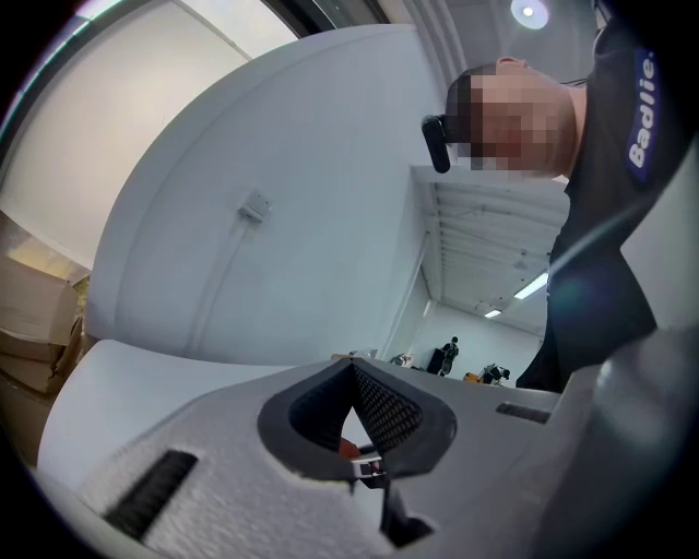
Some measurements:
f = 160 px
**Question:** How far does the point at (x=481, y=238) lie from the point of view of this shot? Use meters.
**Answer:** 1.757 m.

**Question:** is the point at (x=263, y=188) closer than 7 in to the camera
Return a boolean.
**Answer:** false

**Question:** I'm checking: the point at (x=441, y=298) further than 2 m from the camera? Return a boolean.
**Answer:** true

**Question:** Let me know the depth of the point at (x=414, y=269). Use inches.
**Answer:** About 75.1 in from the camera.

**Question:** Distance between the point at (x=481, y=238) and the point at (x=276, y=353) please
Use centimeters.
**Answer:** Roughly 243.6 cm in a straight line.

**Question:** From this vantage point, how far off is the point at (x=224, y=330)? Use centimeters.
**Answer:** 47.7 cm.

